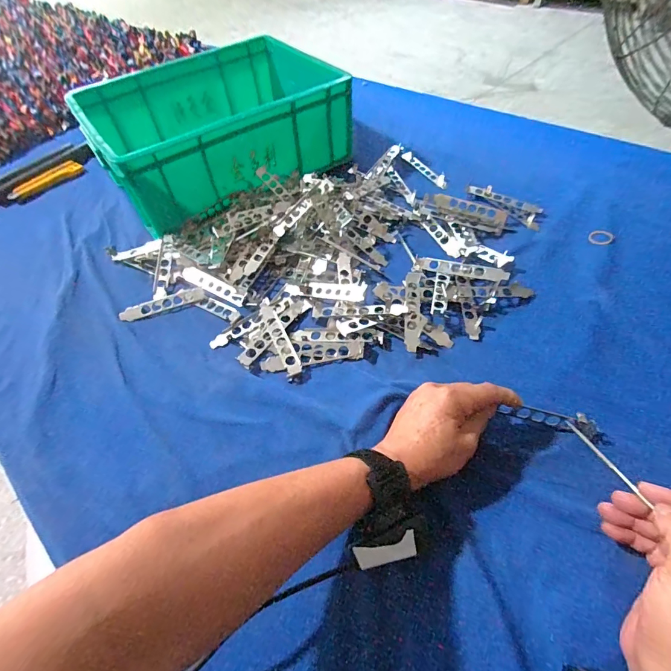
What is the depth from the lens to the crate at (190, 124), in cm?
70.2
